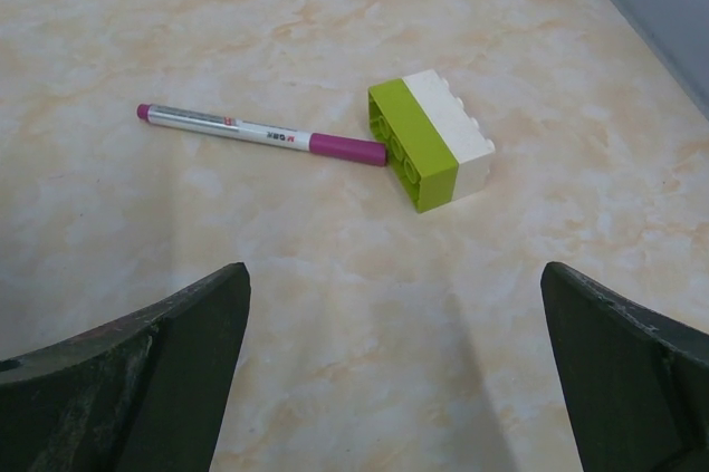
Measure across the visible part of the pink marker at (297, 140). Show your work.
True size ≈ 14.1 cm
Endpoints: (138, 113), (385, 155)
Apparent size = √((385 − 138)² + (155 − 113)²) = 251 px
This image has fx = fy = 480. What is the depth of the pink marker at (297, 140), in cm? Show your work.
Depth = focal length × true size / apparent size = 480 × 14.1 / 251 = 27.0 cm
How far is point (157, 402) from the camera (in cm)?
9.1
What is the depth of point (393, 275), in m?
0.23
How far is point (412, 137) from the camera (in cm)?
23.4
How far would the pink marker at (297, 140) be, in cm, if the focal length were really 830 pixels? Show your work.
Depth = focal length × true size / apparent size = 830 × 14.1 / 251 = 46.6 cm
